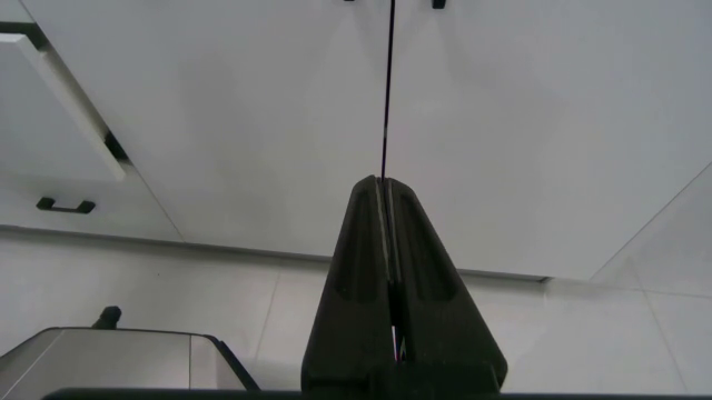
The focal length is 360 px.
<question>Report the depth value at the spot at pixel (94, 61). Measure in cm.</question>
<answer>The camera sees the spot at pixel (94, 61) at a depth of 41.4 centimeters.</answer>
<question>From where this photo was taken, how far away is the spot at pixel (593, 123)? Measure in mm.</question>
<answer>In camera coordinates, the spot at pixel (593, 123) has a depth of 454 millimeters.</answer>
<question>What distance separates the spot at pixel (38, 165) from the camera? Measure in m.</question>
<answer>The depth of the spot at pixel (38, 165) is 0.558 meters.</answer>
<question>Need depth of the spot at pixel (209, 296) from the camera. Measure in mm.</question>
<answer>The spot at pixel (209, 296) appears at a camera distance of 735 millimeters.</answer>
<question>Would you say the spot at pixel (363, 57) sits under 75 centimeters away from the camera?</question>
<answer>Yes</answer>
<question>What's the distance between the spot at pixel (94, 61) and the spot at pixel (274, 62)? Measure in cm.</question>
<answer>Measured in 3D, the distance from the spot at pixel (94, 61) to the spot at pixel (274, 62) is 21.4 centimeters.</answer>
